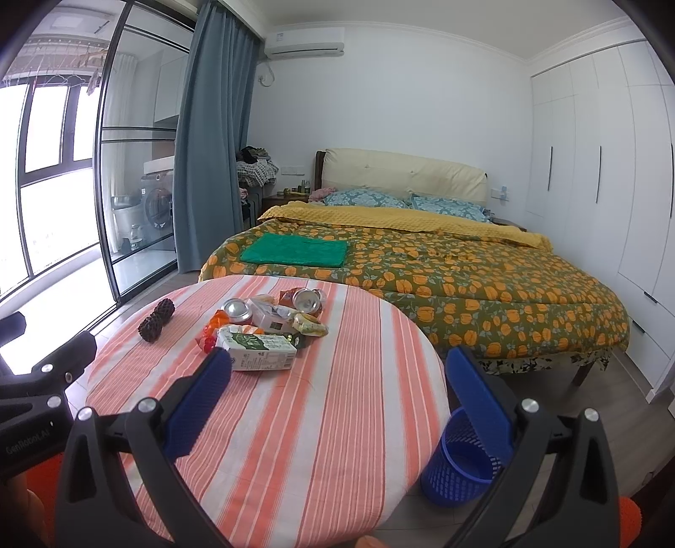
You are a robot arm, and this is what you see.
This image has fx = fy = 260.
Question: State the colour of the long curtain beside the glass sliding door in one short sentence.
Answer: The curtain is blue-grey.

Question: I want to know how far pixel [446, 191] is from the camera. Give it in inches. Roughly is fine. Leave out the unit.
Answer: 89

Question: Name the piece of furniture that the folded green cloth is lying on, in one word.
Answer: Bed

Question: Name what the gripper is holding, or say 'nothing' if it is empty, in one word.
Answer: Nothing

